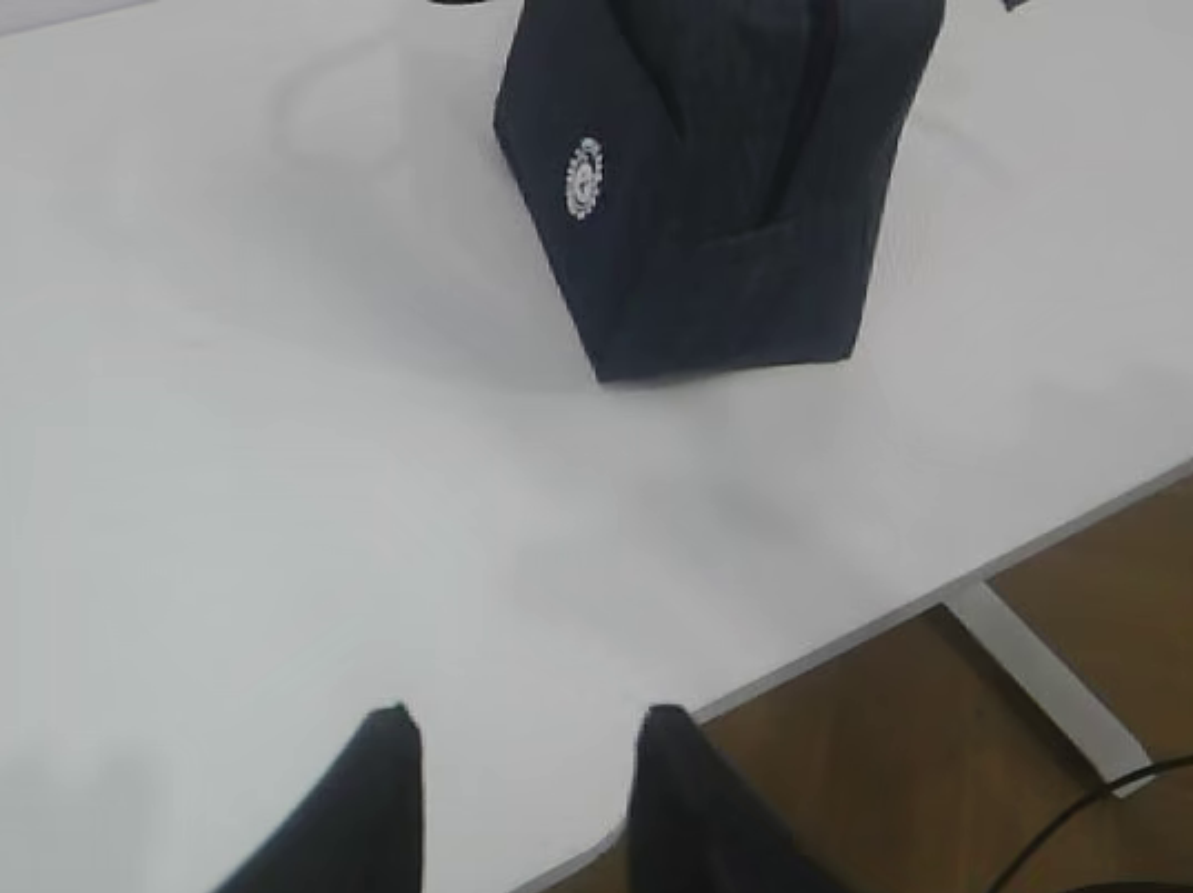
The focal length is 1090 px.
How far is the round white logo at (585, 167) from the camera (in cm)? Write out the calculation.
Actual size ≈ 3.2 cm
Opposite edges: (585, 138), (585, 216)
Size in the image = 216 - 138 = 78 px
Distance = focal length × actual size / size in the image = 1090 × 3.2 / 78 = 44.7 cm
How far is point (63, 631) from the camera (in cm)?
40.7
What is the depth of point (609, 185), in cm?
44.9
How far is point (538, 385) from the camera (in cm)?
48.2
